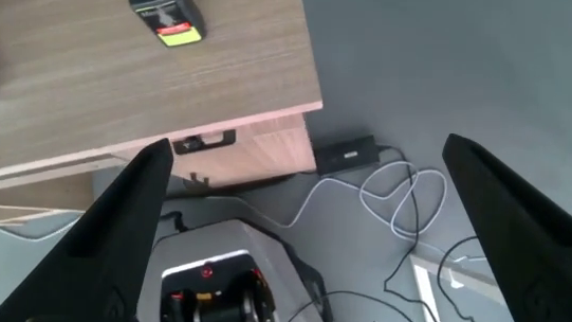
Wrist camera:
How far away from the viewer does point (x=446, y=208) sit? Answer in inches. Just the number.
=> 43
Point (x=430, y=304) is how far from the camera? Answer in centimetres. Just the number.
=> 106
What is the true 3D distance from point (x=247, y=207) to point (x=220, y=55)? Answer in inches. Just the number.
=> 29
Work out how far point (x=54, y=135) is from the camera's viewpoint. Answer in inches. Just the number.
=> 19
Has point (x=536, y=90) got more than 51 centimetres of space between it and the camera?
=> Yes.
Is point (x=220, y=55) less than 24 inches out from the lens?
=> Yes.
